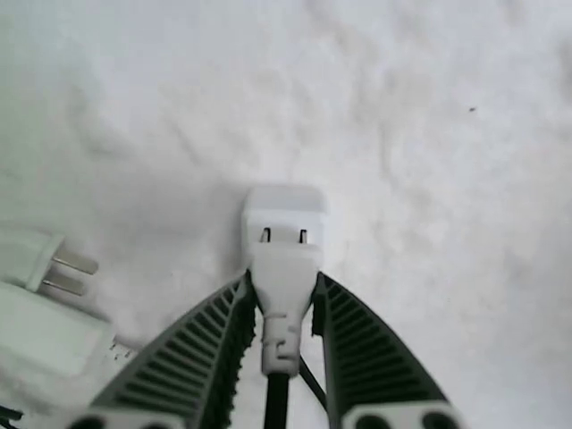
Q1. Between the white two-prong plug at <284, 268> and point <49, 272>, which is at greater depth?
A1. It would be point <49, 272>.

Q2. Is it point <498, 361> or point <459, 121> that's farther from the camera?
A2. Point <498, 361>, I'd say.

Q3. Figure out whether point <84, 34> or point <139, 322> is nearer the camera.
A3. Going with point <84, 34>.

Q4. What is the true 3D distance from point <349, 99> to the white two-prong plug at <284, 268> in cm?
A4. Looks like 6.5 cm.

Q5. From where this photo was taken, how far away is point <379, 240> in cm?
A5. 16.5 cm from the camera.

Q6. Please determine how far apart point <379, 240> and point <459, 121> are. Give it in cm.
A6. They're about 5.4 cm apart.

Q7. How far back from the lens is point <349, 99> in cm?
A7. About 14.4 cm.

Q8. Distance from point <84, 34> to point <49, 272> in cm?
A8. roughly 8.8 cm

